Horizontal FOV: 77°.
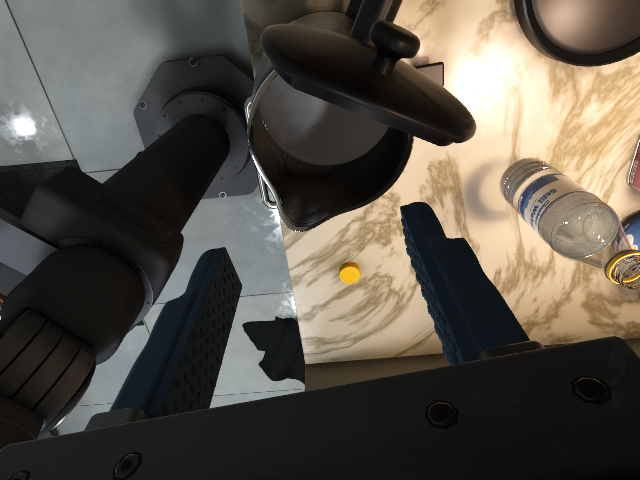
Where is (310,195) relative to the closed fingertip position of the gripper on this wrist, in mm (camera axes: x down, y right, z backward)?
(-42, -7, -199)

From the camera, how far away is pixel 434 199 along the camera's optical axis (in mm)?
524

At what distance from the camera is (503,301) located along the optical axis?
92 millimetres

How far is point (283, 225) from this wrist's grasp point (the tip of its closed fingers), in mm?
392

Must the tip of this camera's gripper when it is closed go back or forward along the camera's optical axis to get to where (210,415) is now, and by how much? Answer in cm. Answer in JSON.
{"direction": "back", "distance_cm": 8.6}

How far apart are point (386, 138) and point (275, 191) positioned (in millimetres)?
165

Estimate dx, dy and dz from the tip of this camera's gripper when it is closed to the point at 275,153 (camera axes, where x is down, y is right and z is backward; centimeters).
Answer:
(-9.0, -4.3, -24.5)

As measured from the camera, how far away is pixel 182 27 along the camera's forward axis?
1183mm

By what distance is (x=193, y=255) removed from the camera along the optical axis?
1.584m

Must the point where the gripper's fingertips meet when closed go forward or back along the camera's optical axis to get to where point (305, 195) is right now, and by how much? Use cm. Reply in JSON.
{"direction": "forward", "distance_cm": 19.6}

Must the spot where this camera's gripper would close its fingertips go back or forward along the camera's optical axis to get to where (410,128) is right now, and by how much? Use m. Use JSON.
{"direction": "forward", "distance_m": 0.028}

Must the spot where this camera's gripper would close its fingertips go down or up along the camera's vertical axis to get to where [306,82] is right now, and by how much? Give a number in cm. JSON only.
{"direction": "up", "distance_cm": 6.9}

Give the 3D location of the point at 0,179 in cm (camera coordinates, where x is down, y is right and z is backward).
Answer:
(-21.4, -113.1, -141.5)

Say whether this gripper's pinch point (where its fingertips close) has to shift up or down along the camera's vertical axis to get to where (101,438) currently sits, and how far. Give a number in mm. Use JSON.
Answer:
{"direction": "down", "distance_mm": 32}

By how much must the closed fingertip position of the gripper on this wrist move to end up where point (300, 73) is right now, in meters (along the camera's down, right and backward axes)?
(-0.072, -0.007, -0.011)

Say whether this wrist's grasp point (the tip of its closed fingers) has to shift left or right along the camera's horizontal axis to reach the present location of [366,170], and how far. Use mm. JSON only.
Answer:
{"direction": "right", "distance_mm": 46}

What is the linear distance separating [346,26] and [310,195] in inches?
5.58

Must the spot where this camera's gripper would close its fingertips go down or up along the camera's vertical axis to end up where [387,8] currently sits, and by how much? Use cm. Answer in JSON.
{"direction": "up", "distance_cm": 14.8}

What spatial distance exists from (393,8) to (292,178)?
168mm

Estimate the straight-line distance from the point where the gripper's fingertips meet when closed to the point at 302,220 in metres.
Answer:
0.174
